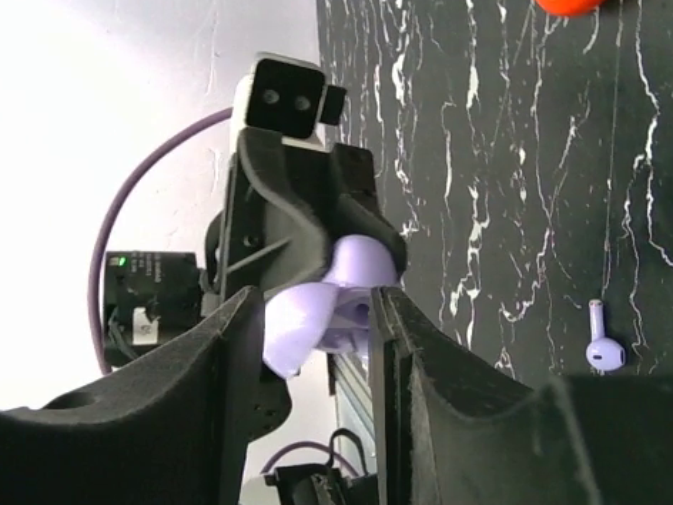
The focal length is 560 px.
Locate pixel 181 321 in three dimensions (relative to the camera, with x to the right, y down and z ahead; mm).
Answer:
(-89, 39, 324)

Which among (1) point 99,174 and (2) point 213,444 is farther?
(1) point 99,174

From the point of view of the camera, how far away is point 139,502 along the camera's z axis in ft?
0.199

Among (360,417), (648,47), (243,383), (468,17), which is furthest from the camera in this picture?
(360,417)

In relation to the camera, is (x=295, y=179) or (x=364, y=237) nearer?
(x=364, y=237)

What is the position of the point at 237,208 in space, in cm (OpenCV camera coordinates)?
(-4.7, -2.1, 26.7)

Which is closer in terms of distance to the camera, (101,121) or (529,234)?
(529,234)

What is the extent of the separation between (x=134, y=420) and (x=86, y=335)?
0.757m

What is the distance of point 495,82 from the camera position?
1.091 feet

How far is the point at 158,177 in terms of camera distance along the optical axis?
2.340ft

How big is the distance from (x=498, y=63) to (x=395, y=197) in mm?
201

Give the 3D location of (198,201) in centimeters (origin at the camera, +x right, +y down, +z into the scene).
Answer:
(-17.9, -6.6, 73.2)

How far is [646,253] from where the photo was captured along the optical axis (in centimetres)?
23.9

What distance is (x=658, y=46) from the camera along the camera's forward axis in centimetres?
21.8

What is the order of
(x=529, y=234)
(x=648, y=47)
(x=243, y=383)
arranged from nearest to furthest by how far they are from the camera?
(x=243, y=383), (x=648, y=47), (x=529, y=234)

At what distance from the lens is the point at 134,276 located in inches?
12.43

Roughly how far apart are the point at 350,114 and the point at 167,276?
35.2 cm

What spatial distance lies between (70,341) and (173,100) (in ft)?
1.120

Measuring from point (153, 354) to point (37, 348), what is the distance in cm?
73.6

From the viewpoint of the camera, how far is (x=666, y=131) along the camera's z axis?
0.220 meters

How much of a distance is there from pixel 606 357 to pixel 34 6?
0.680 metres

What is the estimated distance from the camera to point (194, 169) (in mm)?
721

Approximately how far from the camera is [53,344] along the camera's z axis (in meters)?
0.736
